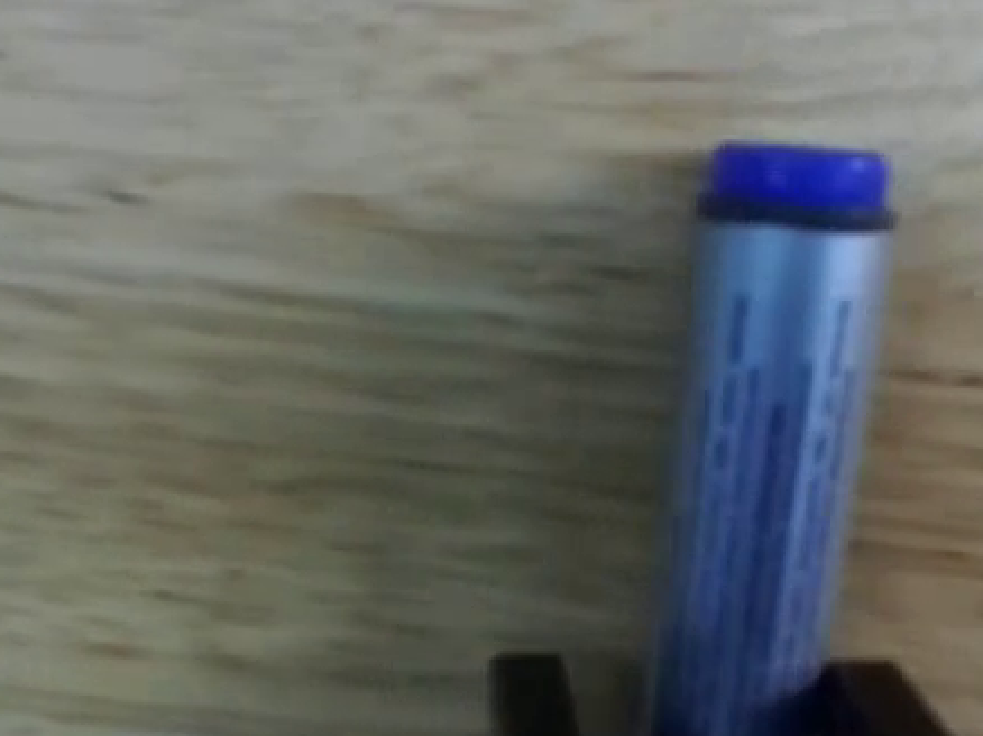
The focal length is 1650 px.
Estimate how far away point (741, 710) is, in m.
0.162
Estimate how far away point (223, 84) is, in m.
0.163
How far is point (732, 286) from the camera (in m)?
0.152
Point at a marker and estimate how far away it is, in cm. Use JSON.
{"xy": [793, 203], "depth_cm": 14.9}
